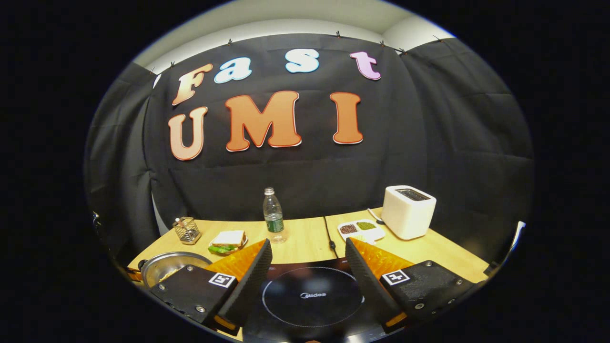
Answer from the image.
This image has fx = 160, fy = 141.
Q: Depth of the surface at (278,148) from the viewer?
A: 68.9 centimeters.
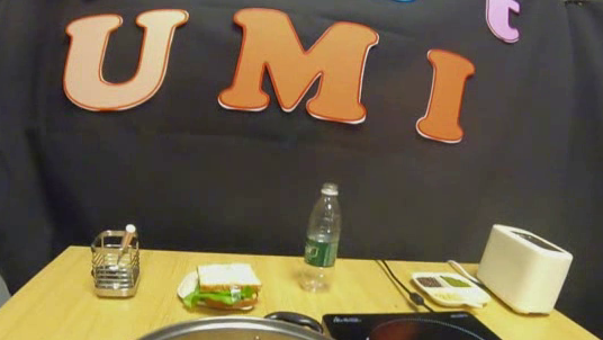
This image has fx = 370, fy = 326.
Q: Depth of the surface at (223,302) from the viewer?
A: 51.4 centimeters.
